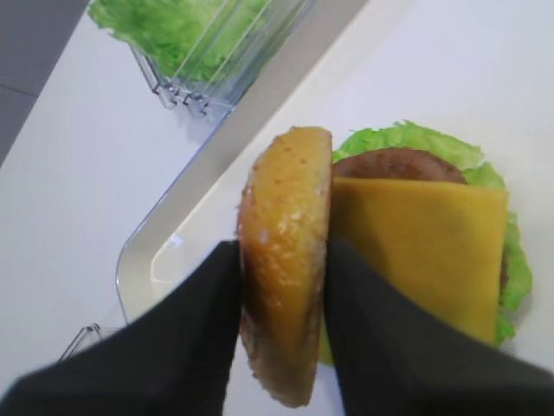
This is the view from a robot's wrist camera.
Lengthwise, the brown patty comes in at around 48mm.
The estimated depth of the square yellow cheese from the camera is 162mm.
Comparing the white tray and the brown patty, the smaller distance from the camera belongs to the brown patty.
